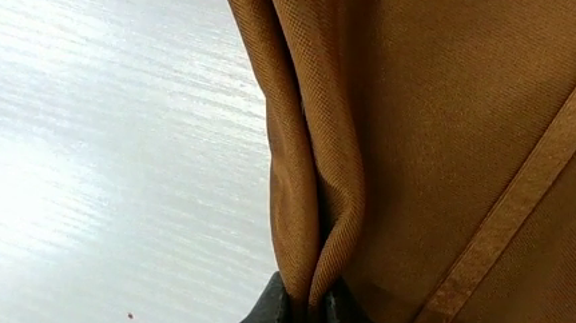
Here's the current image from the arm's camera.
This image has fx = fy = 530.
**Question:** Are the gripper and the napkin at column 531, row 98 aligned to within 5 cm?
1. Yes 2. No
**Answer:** 2. No

